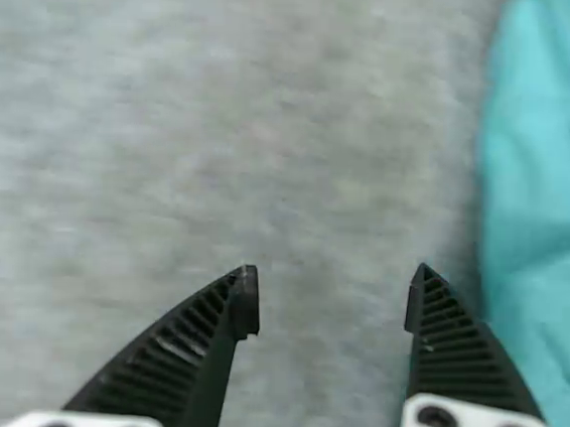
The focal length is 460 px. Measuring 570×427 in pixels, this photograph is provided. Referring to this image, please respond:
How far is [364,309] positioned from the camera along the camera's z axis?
0.159 metres

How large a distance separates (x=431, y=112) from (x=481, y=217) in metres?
0.042

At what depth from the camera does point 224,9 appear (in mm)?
151

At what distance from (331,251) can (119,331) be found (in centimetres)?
7.3

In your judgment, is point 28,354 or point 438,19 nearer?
point 28,354

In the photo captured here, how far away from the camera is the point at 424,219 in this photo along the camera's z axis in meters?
0.165

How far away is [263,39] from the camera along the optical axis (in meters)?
0.154

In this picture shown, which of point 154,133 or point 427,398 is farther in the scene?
point 154,133

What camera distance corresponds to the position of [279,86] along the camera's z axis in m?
0.154

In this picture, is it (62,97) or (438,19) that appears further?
(438,19)

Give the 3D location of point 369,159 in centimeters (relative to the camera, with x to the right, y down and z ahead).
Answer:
(2.9, -1.9, 16.0)

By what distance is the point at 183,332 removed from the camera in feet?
0.325

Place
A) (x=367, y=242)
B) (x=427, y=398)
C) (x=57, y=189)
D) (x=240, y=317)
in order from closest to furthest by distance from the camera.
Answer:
1. (x=427, y=398)
2. (x=240, y=317)
3. (x=57, y=189)
4. (x=367, y=242)

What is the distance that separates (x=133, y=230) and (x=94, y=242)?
1.2 cm

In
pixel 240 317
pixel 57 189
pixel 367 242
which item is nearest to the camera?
pixel 240 317

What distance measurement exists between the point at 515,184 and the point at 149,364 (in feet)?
0.437

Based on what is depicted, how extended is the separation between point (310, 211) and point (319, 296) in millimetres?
29

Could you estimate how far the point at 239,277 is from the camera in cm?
11.9

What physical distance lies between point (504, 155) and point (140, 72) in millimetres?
128

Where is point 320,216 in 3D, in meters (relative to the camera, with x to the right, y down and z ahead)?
(0.012, 0.001, 0.156)

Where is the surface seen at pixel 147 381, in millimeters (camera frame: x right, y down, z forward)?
(-26, 31, 86)

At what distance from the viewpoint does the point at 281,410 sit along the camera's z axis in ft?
0.498

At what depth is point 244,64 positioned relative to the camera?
0.152m
